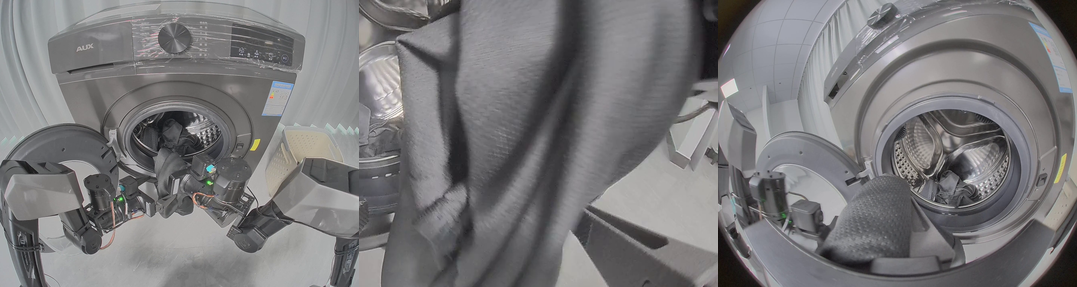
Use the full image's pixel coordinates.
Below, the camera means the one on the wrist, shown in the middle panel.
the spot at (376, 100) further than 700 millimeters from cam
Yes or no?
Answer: no
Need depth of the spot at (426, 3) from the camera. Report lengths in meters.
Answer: around 0.355 meters
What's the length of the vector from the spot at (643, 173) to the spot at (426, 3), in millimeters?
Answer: around 1425 millimeters
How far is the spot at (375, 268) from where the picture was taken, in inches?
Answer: around 9.3 inches
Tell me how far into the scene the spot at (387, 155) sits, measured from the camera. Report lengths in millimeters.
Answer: around 249 millimeters
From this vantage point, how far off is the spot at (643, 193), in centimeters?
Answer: around 112.4 centimeters
